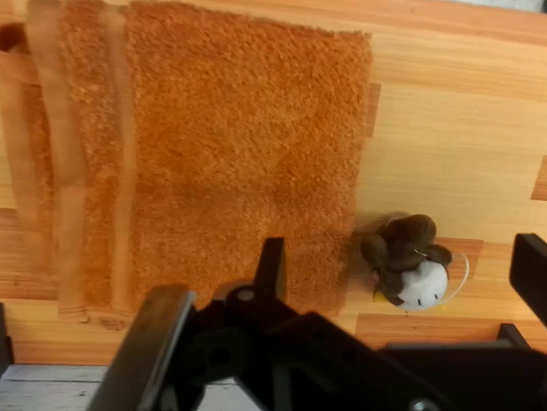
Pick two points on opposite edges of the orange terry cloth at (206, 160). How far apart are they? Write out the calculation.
True span ≈ 16.5 cm
Opposite edges: (52, 160), (359, 160)
Span in the image = 359 - 52 = 307 px
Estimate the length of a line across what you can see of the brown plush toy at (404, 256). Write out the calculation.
True span ≈ 3.9 cm
Opposite edges: (378, 273), (435, 238)
Span in the image = √((435 - 378)² + (273 - 238)²) = 67 px
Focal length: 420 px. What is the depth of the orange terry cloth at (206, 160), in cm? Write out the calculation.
Distance from the camera = focal length × true span / span in the image = 420 × 16.5 / 307 = 22.6 cm
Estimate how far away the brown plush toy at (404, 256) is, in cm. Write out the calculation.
Distance from the camera = focal length × true span / span in the image = 420 × 3.9 / 67 = 24.4 cm
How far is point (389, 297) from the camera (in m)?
0.252
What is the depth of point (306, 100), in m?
0.224
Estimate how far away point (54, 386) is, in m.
0.250
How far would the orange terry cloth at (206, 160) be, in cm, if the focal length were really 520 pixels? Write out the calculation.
Distance from the camera = focal length × true span / span in the image = 520 × 16.5 / 307 = 27.9 cm
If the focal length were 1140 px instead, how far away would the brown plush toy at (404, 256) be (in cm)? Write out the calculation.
Distance from the camera = focal length × true span / span in the image = 1140 × 3.9 / 67 = 66.4 cm
